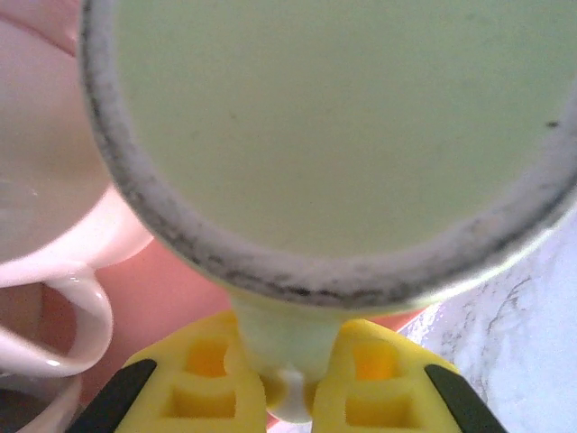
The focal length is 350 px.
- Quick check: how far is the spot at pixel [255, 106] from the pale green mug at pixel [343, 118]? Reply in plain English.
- Straight line: 0.012 metres.
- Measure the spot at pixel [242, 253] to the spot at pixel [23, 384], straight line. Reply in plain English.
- Estimated: 0.150 metres.
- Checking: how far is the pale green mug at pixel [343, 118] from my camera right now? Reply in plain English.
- Looks like 0.046 metres.
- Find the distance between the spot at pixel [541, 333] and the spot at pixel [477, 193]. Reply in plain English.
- I'd say 0.151 metres.
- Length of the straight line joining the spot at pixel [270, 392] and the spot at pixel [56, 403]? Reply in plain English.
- Straight line: 0.097 metres.
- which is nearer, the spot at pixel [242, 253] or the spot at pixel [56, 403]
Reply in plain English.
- Pretty sure it's the spot at pixel [242, 253].
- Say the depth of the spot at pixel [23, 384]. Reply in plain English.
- The spot at pixel [23, 384] sits about 0.140 metres away.
